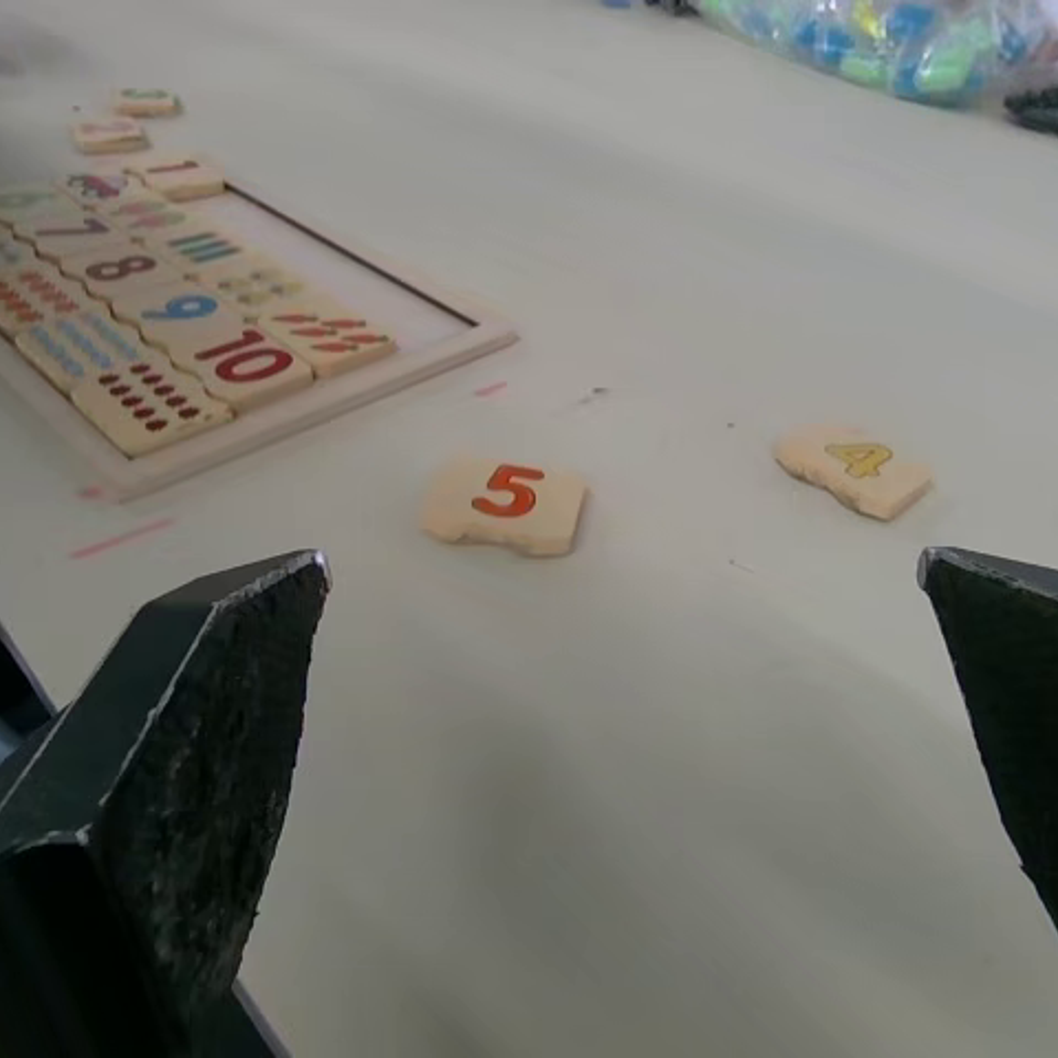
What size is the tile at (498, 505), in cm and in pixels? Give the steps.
Actual size ≈ 3.7 cm
Edge pixels: (429, 494), (577, 518)
Size in the image = √((577 − 429)² + (518 − 494)²) = 150 px
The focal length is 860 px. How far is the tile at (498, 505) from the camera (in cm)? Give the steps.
Distance from the camera = focal length × actual size / size in the image = 860 × 3.7 / 150 = 21.2 cm
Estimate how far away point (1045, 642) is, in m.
0.078
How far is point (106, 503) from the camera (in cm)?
19.9
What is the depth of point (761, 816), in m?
0.148
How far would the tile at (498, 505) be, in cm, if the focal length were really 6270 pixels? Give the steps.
Distance from the camera = focal length × actual size / size in the image = 6270 × 3.7 / 150 = 154.7 cm
